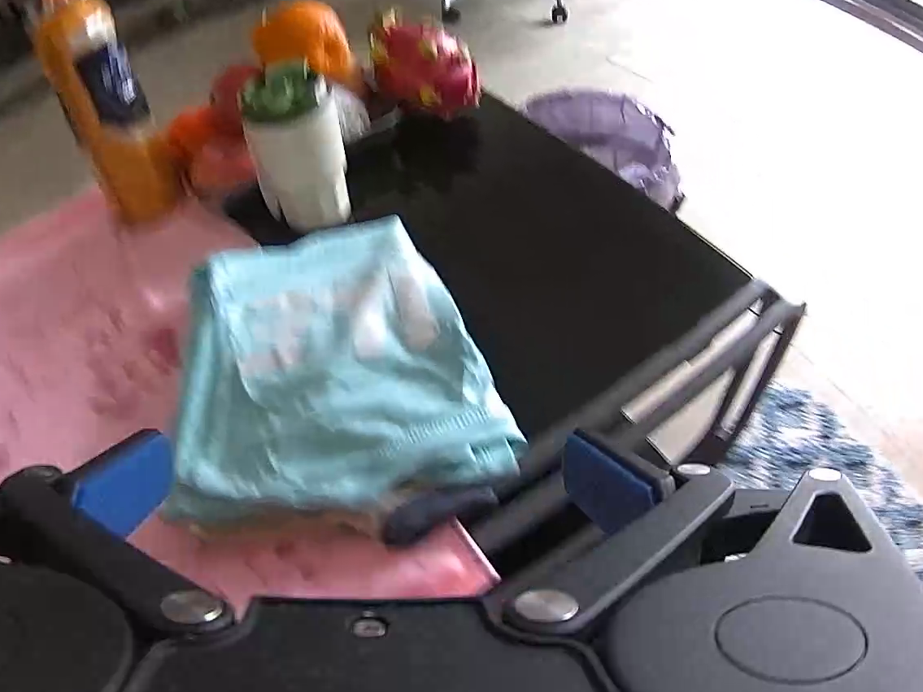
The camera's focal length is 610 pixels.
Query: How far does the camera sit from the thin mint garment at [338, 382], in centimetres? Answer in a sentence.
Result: The depth of the thin mint garment at [338, 382] is 40.9 cm.
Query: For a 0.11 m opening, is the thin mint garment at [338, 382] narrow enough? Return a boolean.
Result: false
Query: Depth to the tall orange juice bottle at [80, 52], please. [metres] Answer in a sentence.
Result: From the lens, the tall orange juice bottle at [80, 52] is about 0.507 m away.
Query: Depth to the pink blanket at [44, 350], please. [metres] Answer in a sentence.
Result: From the viewpoint of this photo, the pink blanket at [44, 350] is 0.566 m away.
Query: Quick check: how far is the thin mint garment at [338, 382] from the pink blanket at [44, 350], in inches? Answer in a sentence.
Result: A string stretched from the thin mint garment at [338, 382] to the pink blanket at [44, 350] would measure 13.9 in.
